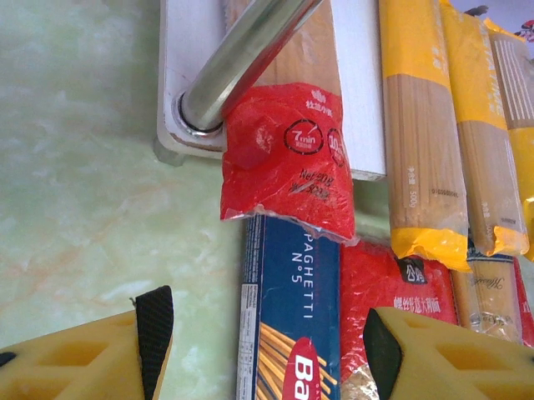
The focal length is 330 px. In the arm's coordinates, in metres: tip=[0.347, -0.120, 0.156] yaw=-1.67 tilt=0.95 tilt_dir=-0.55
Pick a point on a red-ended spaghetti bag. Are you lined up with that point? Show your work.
Red-ended spaghetti bag: pixel (287, 158)
Where the gripper would land if it went straight down: (155, 302)
Gap right in the picture ≈ 0.031 m
Gap up in the picture ≈ 0.068 m
Picture right, in the arm's axes = (cos(yaw), sin(yaw)) = (cos(-1.67), sin(-1.67)) = (-0.099, -0.995)
Picture up, in the arm's axes = (-sin(yaw), cos(yaw)) = (0.995, -0.099)
Move = gap right × picture right + gap up × picture up = 0.031 × (-0.099, -0.995) + 0.068 × (0.995, -0.099) = (0.065, -0.038) m
Goal = tip + move = (0.347, -0.120) + (0.065, -0.038) = (0.412, -0.158) m
Distance to move = √(0.065² + (-0.038)²) = 0.075 m
Lined up (within 0.02 m)? 0.075 ≥ 0.02, so no
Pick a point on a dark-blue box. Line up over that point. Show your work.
Dark-blue box: pixel (292, 317)
Where the gripper would land if it went straight down: (155, 302)
Gap right in the picture ≈ 0.084 m
Gap up in the picture ≈ -0.008 m
Picture right, in the arm's axes = (cos(yaw), sin(yaw)) = (cos(-1.67), sin(-1.67)) = (-0.099, -0.995)
Picture up, in the arm's axes = (-sin(yaw), cos(yaw)) = (0.995, -0.099)
Move = gap right × picture right + gap up × picture up = 0.084 × (-0.099, -0.995) + (-0.008) × (0.995, -0.099) = (-0.016, -0.083) m
Goal = tip + move = (0.347, -0.120) + (-0.016, -0.083) = (0.331, -0.203) m
Distance to move = √((-0.016)² + (-0.083)²) = 0.085 m
Lined up before moving (within 0.02 m)? 0.085 ≥ 0.02, so no
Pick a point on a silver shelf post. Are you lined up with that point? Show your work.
Silver shelf post: pixel (246, 58)
Where the gripper would land if it went straight down: (155, 302)
Gap right in the picture ≈ -0.007 m, after correcting for the viewing angle (in raw pixels, the point is right of the landing spot)
Gap up in the picture ≈ 0.090 m
Picture right, in the arm's axes = (cos(yaw), sin(yaw)) = (cos(-1.67), sin(-1.67)) = (-0.099, -0.995)
Picture up, in the arm's axes = (-sin(yaw), cos(yaw)) = (0.995, -0.099)
Move = gap right × picture right + gap up × picture up = -0.007 × (-0.099, -0.995) + 0.090 × (0.995, -0.099) = (0.090, -0.002) m
Goal = tip + move = (0.347, -0.120) + (0.090, -0.002) = (0.437, -0.122) m
Distance to move = √(0.090² + (-0.002)²) = 0.090 m
Lined up (within 0.02 m)? 0.090 ≥ 0.02, so no
